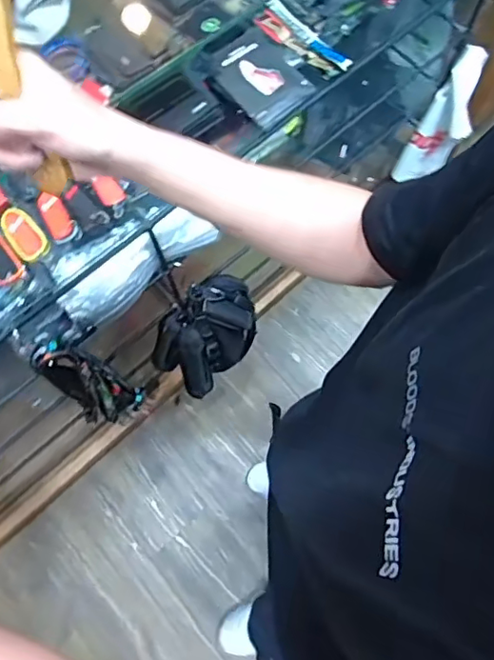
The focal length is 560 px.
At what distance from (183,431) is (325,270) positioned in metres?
1.162

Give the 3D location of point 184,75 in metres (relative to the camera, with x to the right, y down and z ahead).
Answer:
(-0.093, -0.374, 0.789)

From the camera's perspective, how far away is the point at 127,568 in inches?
60.09

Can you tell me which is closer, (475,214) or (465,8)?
(475,214)

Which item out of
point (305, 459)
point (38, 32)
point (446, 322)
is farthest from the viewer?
point (38, 32)

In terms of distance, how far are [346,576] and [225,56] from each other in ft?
2.505

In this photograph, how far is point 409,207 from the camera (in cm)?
42.6

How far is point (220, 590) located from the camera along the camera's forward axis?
1489 millimetres

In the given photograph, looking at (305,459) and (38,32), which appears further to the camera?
(38,32)

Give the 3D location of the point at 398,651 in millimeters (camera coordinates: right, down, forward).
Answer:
(62, 129, 241)

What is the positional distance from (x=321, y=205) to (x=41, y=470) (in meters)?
1.247

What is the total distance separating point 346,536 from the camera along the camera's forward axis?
1.027 feet

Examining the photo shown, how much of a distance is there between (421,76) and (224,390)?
976 mm

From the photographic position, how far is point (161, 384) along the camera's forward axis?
1.547m

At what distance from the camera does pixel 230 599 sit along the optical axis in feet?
4.835

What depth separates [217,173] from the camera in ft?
1.430

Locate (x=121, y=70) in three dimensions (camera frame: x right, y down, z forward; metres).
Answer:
(-0.192, -0.396, 0.824)

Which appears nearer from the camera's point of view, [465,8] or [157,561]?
[465,8]

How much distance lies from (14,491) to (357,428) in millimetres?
1324

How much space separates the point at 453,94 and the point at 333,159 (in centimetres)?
58.4

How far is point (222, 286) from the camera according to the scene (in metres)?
1.056

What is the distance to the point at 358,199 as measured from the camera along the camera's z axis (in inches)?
19.35

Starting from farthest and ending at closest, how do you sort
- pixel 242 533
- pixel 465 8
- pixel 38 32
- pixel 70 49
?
pixel 242 533 > pixel 465 8 > pixel 70 49 > pixel 38 32
